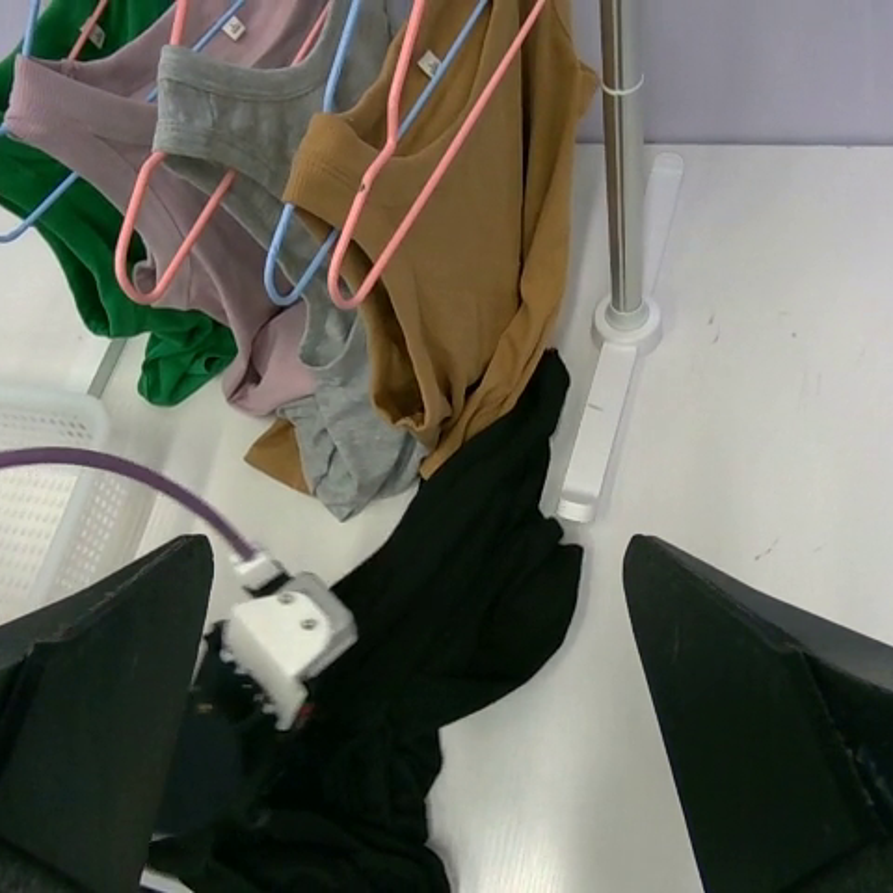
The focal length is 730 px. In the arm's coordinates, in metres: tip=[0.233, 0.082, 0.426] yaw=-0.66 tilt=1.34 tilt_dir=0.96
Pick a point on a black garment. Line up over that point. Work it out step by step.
Black garment: at (464, 599)
Going straight down, the gripper lands at: (550, 741)
Gap right in the picture ≈ -0.053 m
Gap up in the picture ≈ 0.097 m
Picture right, in the arm's axes = (cos(yaw), sin(yaw)) = (cos(-0.66), sin(-0.66)) = (0.790, -0.613)
Picture up, in the arm's axes = (-sin(yaw), cos(yaw)) = (0.613, 0.790)
Move = gap right × picture right + gap up × picture up = -0.053 × (0.790, -0.613) + 0.097 × (0.613, 0.790) = (0.018, 0.109) m
New position = tip + move = (0.233, 0.082) + (0.018, 0.109) = (0.251, 0.191) m
Distance to move = √(0.018² + 0.109²) = 0.110 m
Already lined up (within 0.02 m)? 0.110 ≥ 0.02, so no
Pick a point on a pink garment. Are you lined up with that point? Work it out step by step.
Pink garment: at (84, 112)
Going straight down, the gripper lands at: (550, 741)
Gap right in the picture ≈ -0.202 m
Gap up in the picture ≈ 0.294 m
Picture right, in the arm's axes = (cos(yaw), sin(yaw)) = (cos(-0.66), sin(-0.66)) = (0.790, -0.613)
Picture up, in the arm's axes = (-sin(yaw), cos(yaw)) = (0.613, 0.790)
Move = gap right × picture right + gap up × picture up = -0.202 × (0.790, -0.613) + 0.294 × (0.613, 0.790) = (0.021, 0.356) m
New position = tip + move = (0.233, 0.082) + (0.021, 0.356) = (0.254, 0.438) m
Distance to move = √(0.021² + 0.356²) = 0.357 m
Lined up (within 0.02 m)? 0.357 ≥ 0.02, so no
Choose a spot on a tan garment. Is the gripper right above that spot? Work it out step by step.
Tan garment: at (460, 317)
Going straight down, the gripper lands at: (550, 741)
Gap right in the picture ≈ -0.027 m
Gap up in the picture ≈ 0.252 m
Picture right, in the arm's axes = (cos(yaw), sin(yaw)) = (cos(-0.66), sin(-0.66)) = (0.790, -0.613)
Picture up, in the arm's axes = (-sin(yaw), cos(yaw)) = (0.613, 0.790)
Move = gap right × picture right + gap up × picture up = -0.027 × (0.790, -0.613) + 0.252 × (0.613, 0.790) = (0.133, 0.216) m
New position = tip + move = (0.233, 0.082) + (0.133, 0.216) = (0.366, 0.298) m
Distance to move = √(0.133² + 0.216²) = 0.254 m
Lined up (within 0.02 m)? 0.254 ≥ 0.02, so no
